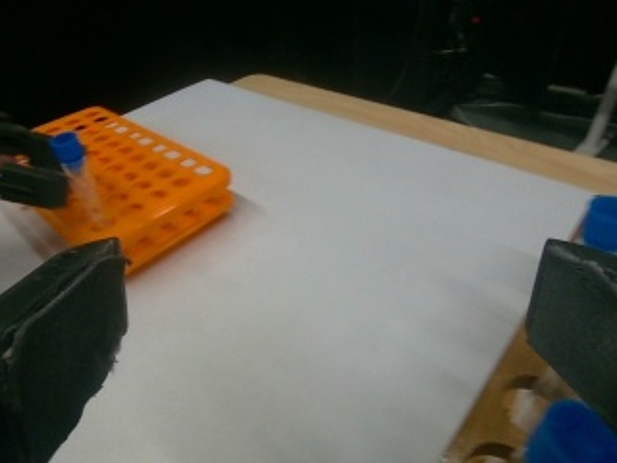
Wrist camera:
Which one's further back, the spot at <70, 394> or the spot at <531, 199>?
spot at <531, 199>
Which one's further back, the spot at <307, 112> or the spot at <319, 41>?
spot at <319, 41>
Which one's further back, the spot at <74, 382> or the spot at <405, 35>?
spot at <405, 35>
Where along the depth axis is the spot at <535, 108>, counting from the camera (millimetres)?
1564
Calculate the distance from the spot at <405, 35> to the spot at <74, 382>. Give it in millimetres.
1547
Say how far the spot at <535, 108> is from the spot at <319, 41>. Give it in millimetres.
820
